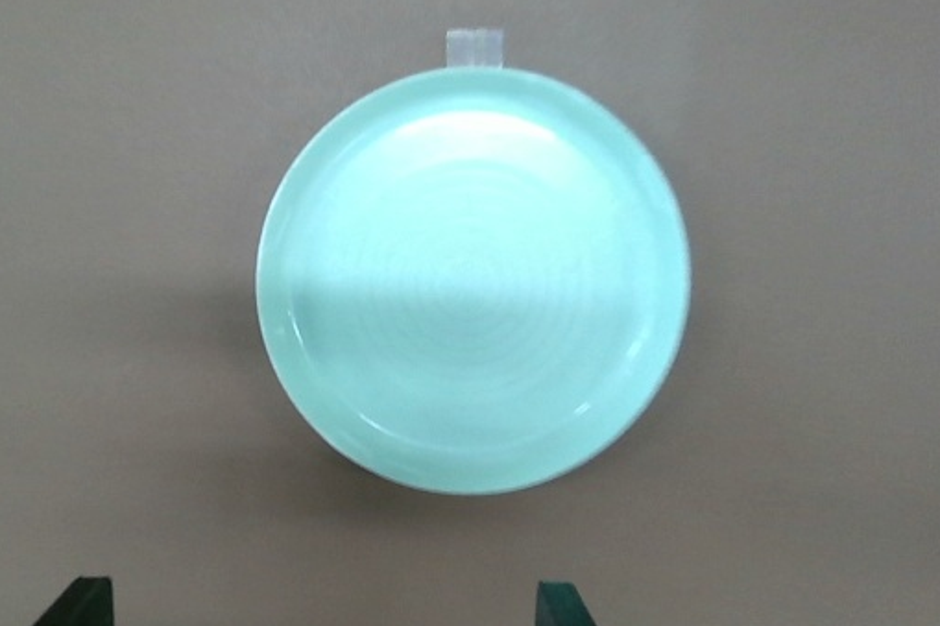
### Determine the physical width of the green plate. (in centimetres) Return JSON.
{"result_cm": 18.4}

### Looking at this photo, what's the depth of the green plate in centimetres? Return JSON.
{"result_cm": 32.2}

